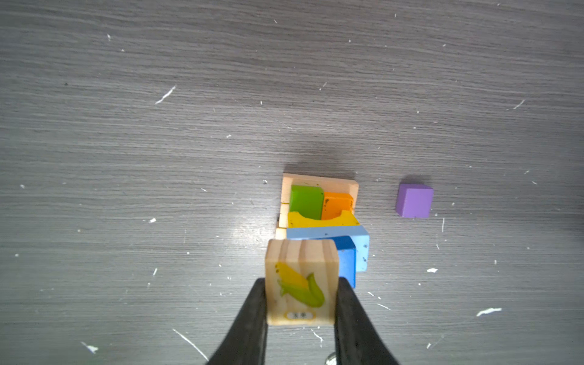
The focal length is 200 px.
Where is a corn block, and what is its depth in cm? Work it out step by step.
Pixel: (298, 262)
Endpoints: (265, 282), (338, 282)
Apparent size = 338 - 265 = 73 px
Actual size ≈ 2.8 cm
Distance from the camera = focal length × actual size / apparent size = 200 × 2.8 / 73 = 7.7 cm
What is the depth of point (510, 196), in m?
0.232
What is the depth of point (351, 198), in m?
0.189
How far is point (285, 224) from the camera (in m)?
0.203
